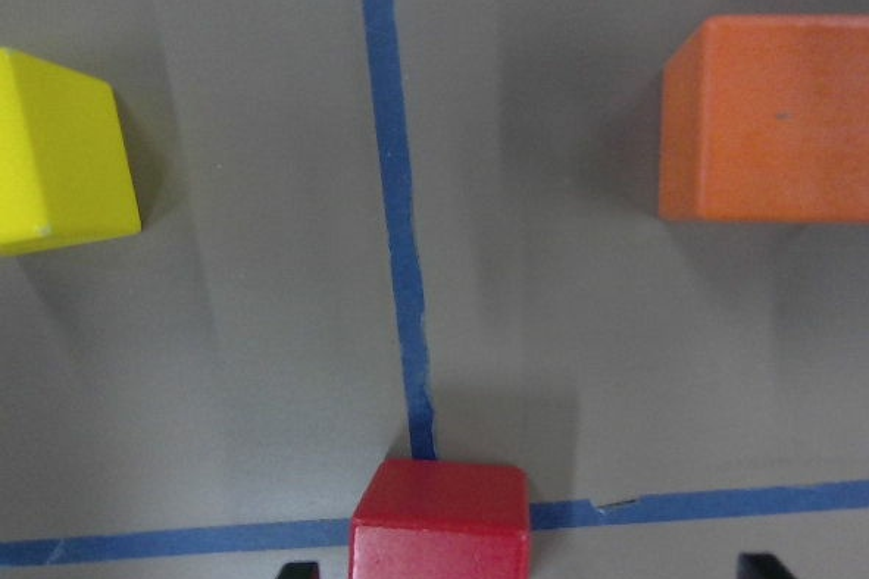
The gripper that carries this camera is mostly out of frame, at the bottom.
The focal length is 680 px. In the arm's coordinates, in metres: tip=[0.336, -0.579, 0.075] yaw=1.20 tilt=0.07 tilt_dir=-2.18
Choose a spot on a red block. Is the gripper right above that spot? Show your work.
Red block: at (438, 535)
Going straight down, the gripper lands at: (525, 536)
Gap right in the image ≈ -0.024 m
Gap up in the image ≈ 0.000 m
Image right, in the arm's axes = (cos(yaw), sin(yaw)) = (cos(1.20), sin(1.20)) = (0.362, 0.932)
Image up, in the arm's axes = (-sin(yaw), cos(yaw)) = (-0.932, 0.362)
Move = gap right × image right + gap up × image up = -0.024 × (0.362, 0.932) + 0.000 × (-0.932, 0.362) = (-0.009, -0.022) m
New position = tip + move = (0.336, -0.579) + (-0.009, -0.022) = (0.327, -0.601) m
Length of the move = √((-0.009)² + (-0.022)²) = 0.024 m
Lined up (within 0.02 m)? 0.024 ≥ 0.02, so no
